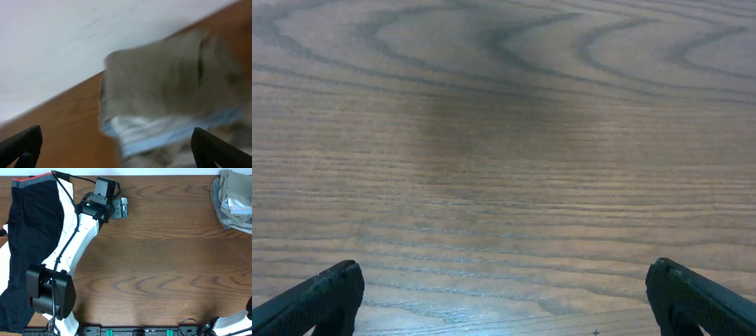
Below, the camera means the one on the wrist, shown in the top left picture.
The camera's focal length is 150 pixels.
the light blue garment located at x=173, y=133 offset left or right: 8.9 cm to the right
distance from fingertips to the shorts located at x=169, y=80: 22.1 cm
